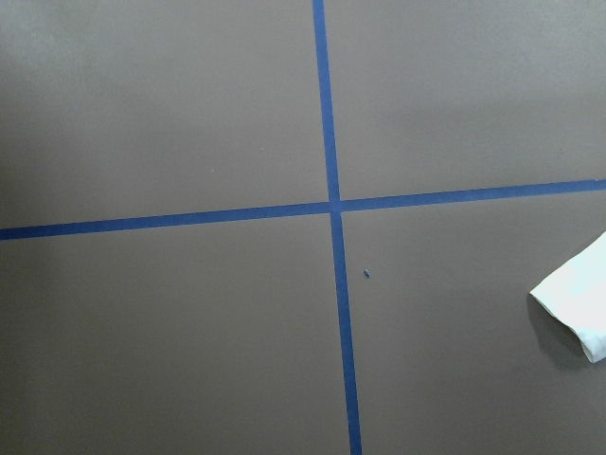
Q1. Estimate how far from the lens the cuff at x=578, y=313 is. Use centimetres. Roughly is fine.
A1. 37

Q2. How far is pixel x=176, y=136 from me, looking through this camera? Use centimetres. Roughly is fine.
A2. 39

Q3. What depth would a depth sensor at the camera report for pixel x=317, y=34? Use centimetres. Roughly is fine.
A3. 39

